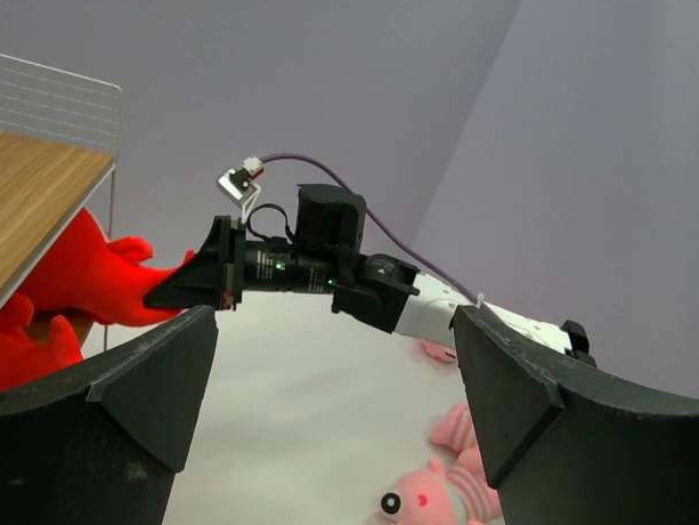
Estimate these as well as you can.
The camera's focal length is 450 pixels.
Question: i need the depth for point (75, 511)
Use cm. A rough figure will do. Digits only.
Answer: 8

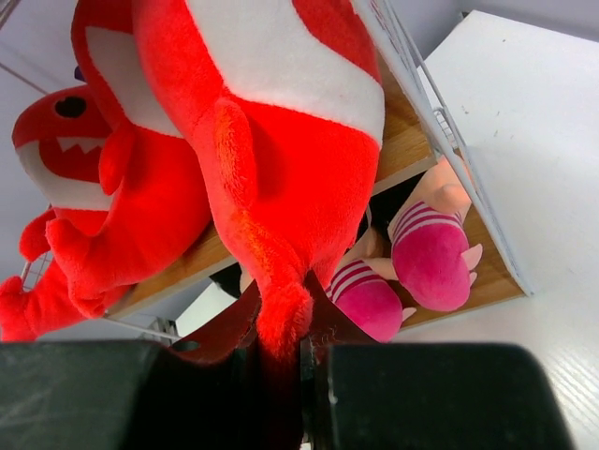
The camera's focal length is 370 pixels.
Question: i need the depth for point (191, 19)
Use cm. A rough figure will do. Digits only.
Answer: 13

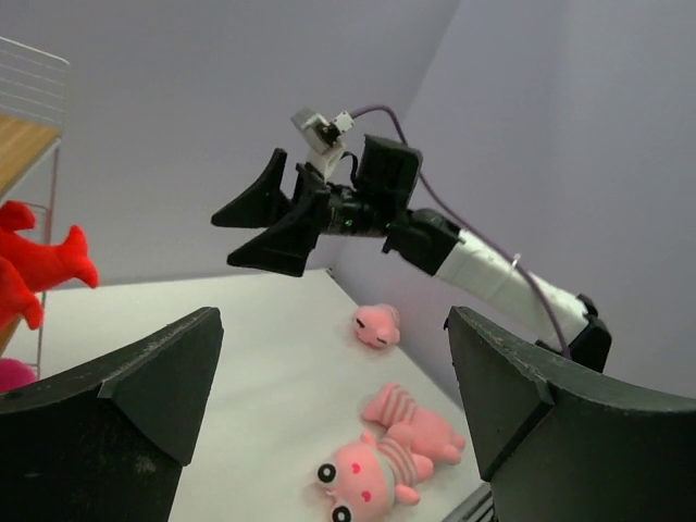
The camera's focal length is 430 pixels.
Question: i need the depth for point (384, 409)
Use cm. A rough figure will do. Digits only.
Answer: 81

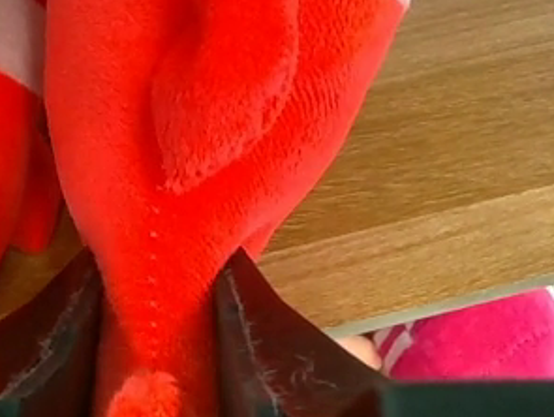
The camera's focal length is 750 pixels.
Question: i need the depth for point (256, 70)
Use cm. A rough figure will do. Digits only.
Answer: 11

